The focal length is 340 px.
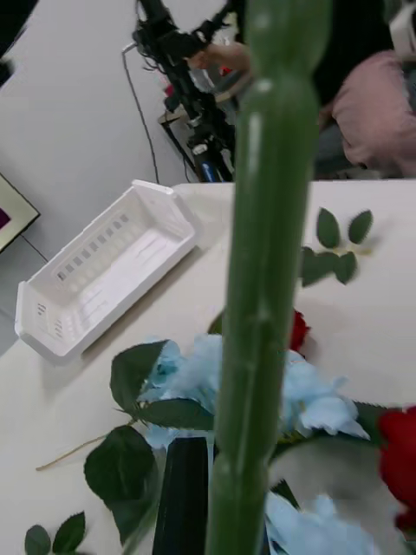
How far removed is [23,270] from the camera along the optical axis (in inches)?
82.78

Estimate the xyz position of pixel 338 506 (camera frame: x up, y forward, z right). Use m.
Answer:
(-0.173, 0.256, 0.102)

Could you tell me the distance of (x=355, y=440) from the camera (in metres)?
0.274

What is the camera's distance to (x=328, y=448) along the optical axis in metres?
0.287

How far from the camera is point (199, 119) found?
917 millimetres

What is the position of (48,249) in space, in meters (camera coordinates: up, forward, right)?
(0.187, 2.158, -0.983)

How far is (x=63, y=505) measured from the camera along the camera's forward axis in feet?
1.350

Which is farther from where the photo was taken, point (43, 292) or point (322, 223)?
point (43, 292)

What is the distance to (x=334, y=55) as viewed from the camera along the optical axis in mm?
1164

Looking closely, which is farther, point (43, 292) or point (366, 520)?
point (43, 292)

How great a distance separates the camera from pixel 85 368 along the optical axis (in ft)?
1.958

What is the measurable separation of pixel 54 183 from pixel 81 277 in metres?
1.531

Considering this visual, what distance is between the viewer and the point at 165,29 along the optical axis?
0.767 m

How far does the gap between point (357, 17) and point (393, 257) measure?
1.137 meters

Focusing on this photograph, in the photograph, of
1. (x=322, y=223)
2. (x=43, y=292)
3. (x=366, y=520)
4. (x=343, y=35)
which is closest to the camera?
(x=366, y=520)

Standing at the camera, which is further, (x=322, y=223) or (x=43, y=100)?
(x=43, y=100)

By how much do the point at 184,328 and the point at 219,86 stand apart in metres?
1.658

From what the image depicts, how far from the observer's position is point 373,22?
1.120 meters

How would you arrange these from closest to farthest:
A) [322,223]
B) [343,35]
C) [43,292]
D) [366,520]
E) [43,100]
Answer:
[366,520], [322,223], [43,292], [343,35], [43,100]

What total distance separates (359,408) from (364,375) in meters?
0.032

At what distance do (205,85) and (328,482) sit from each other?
2008 millimetres

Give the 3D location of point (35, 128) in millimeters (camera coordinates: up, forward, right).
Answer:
(874, 1967, -977)

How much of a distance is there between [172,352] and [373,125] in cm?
112.7
